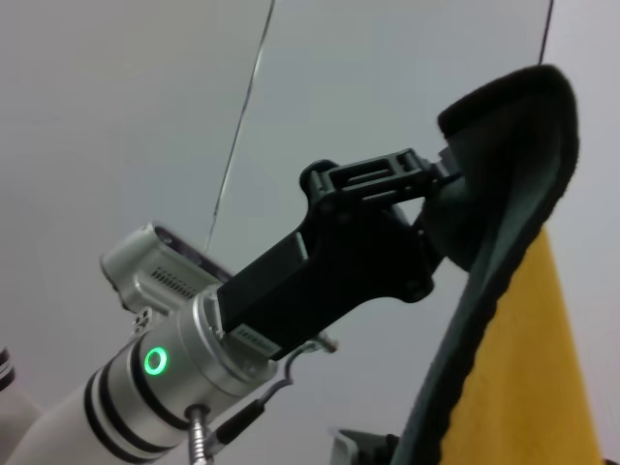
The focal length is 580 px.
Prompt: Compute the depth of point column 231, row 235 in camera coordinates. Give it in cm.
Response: 70.8

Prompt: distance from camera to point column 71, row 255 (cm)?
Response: 65.2

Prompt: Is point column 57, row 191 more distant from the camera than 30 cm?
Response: Yep

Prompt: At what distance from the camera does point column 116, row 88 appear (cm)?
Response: 67.8

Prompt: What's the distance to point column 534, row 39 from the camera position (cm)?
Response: 86.8

